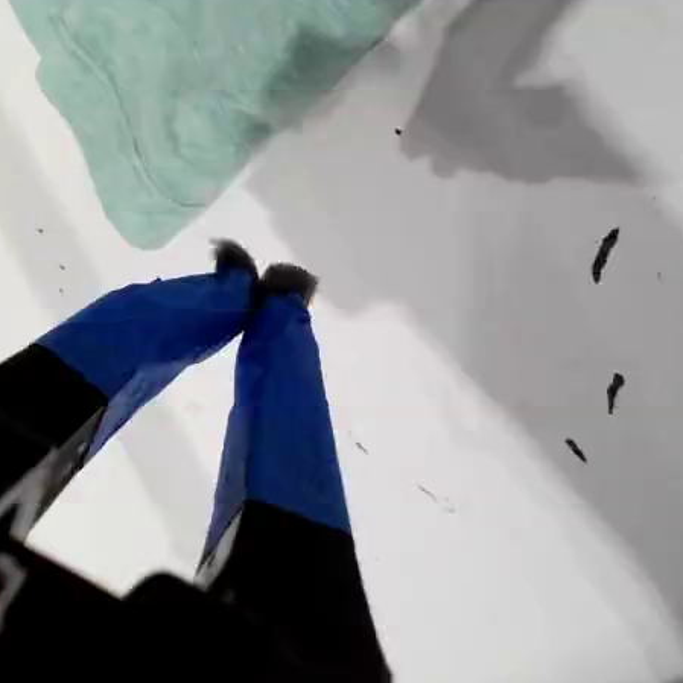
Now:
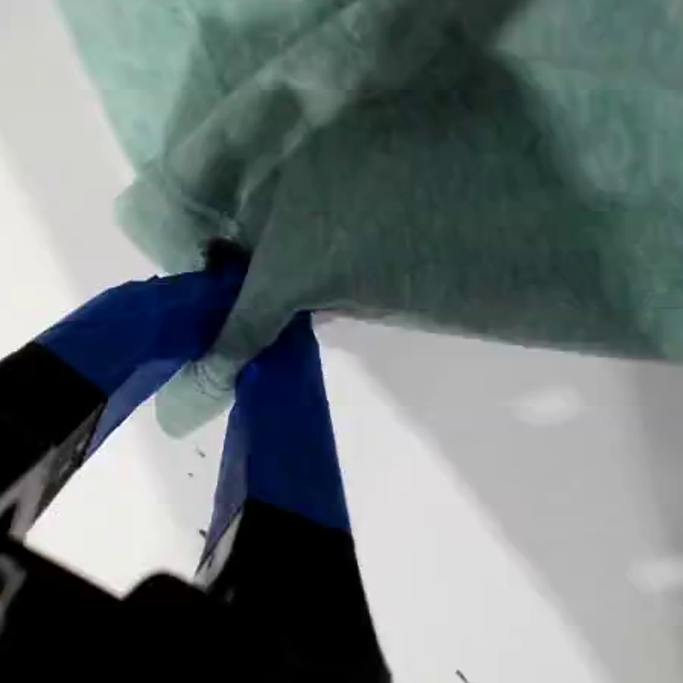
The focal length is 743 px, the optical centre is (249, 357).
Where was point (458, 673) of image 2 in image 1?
hidden
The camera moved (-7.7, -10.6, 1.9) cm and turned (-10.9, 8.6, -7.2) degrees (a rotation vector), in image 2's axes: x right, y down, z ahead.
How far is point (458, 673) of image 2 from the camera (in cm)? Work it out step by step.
In image 1: hidden, so can't triangulate
Depth by eye: about 22.6 cm
